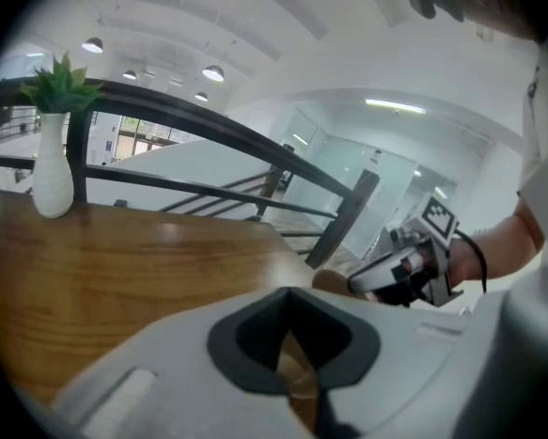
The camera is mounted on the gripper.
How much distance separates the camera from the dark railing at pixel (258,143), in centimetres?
45.4 centimetres
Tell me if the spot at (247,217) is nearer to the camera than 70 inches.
Nope
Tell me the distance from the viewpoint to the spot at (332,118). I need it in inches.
134.8 inches
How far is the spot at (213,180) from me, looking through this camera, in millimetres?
1892 millimetres
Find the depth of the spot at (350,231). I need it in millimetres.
3132 millimetres
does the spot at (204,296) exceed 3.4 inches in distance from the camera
Yep
